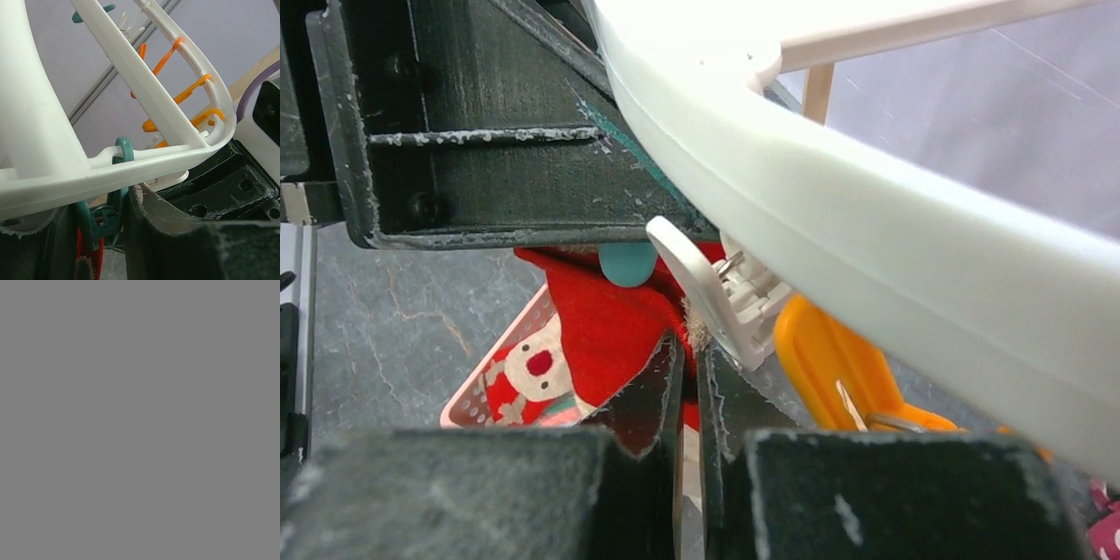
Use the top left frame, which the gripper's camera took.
**What left-right shift would put the TCP in line with the teal peg at pixel [107, 217] in cm?**
Right 0.3cm

**What left-right shift would put the TCP in line with the red sock at pixel [90, 254] in cm?**
Left 0.4cm

